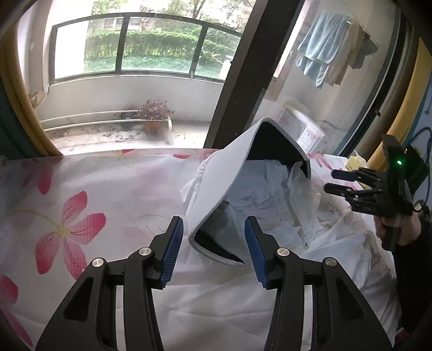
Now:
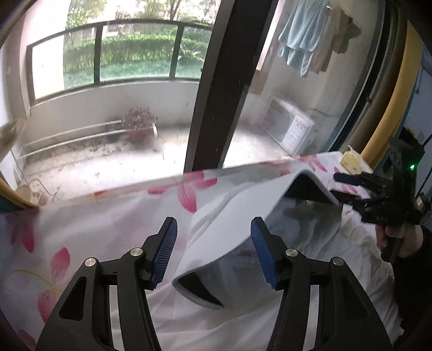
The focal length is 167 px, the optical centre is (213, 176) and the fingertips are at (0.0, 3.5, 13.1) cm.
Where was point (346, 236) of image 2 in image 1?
[348, 223]
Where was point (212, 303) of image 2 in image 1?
[224, 258]
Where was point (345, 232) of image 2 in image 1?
[347, 220]
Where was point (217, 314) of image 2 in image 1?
[228, 267]
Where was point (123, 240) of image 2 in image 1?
[146, 190]
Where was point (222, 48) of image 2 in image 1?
[250, 49]
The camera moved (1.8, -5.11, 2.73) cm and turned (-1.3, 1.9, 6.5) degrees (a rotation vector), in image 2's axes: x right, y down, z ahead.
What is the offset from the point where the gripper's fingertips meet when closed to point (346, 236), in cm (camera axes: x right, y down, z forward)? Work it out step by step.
Match in image 1: (348, 223)
Lens distortion: too large to triangulate
Depth by eye: about 21.8 cm
Right of the camera: about 24.3 cm
Down from the camera: about 10.9 cm
Offset = (right, down, depth) - fingertips = (24.3, 10.9, 21.8) - (0.0, 3.5, 13.1) = (24.3, 7.4, 8.7) cm
Between the fingers? no
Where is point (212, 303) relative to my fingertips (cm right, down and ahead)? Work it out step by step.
Match in image 1: (224, 258)
Lens distortion: too large to triangulate
Depth by eye: about 12.6 cm
Right of the camera: about -0.1 cm
Down from the camera: about 12.2 cm
Offset = (right, down, depth) - fingertips = (-0.1, 12.2, 12.6) - (0.0, 3.5, 13.1) = (-0.1, 8.7, -0.5) cm
Between the fingers? no
